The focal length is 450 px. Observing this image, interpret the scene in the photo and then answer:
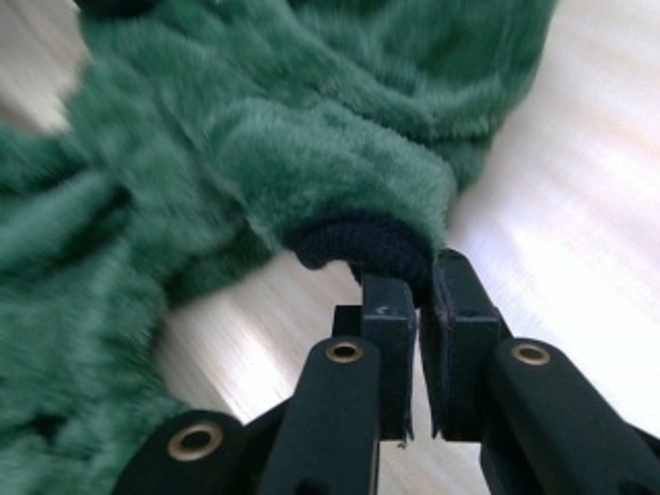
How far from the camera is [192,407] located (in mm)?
138

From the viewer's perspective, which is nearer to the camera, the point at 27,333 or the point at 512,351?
the point at 512,351

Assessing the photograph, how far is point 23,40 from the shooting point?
8.40 inches

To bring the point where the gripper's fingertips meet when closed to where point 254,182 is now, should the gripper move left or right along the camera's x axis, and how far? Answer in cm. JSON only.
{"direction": "left", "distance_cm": 3.5}

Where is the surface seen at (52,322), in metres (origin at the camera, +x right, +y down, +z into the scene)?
(-0.072, 0.020, 0.122)

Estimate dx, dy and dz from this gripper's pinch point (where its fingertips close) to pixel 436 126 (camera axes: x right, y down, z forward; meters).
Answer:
(0.014, -0.042, 0.020)

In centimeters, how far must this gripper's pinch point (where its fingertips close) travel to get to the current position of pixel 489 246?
4.7

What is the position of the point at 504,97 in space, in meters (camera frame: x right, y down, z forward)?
(0.054, -0.046, 0.133)

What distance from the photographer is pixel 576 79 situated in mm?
162

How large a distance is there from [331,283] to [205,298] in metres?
0.04

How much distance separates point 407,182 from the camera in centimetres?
10.5

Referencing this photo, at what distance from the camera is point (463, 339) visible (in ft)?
0.23

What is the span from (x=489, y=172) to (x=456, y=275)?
0.08m

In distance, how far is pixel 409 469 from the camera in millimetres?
122

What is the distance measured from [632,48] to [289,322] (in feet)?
0.55

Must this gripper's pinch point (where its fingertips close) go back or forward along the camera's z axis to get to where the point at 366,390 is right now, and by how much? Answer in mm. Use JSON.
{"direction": "back", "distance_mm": 51}

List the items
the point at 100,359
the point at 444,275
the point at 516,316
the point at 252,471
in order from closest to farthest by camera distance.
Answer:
the point at 252,471 < the point at 444,275 < the point at 100,359 < the point at 516,316

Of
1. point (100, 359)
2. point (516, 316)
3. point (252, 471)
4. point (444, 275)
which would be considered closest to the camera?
point (252, 471)

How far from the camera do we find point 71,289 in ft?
0.42

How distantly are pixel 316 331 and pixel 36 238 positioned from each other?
8.3 centimetres

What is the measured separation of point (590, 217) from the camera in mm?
141

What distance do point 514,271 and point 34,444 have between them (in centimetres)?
13.6

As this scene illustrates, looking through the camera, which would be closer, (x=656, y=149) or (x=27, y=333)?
(x=27, y=333)

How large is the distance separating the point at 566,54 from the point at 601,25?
0.071ft

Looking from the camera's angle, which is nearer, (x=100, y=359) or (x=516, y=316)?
(x=100, y=359)

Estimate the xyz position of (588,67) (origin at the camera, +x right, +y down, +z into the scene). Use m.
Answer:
(0.100, -0.070, 0.164)

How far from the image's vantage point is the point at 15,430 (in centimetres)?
11.1
